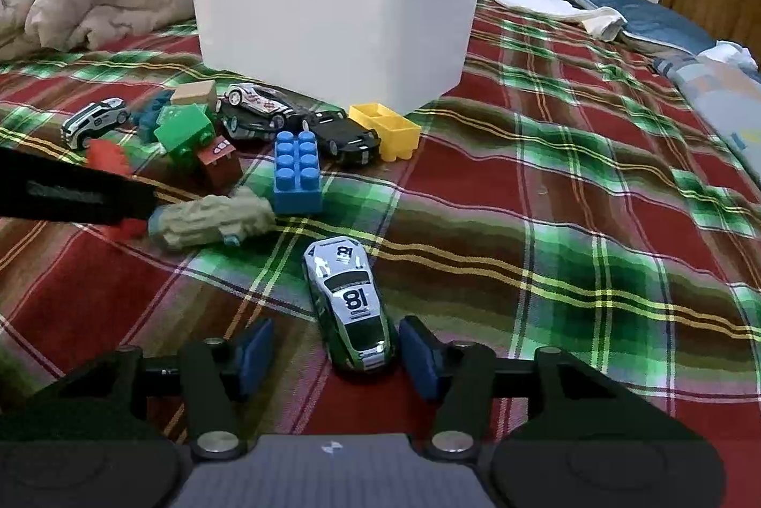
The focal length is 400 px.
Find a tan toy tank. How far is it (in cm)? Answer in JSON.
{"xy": [211, 218], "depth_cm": 18.9}
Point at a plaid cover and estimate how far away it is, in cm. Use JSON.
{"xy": [558, 203], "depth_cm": 22.2}
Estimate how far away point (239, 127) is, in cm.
23.9
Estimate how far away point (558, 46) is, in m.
0.554
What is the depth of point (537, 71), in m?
0.427
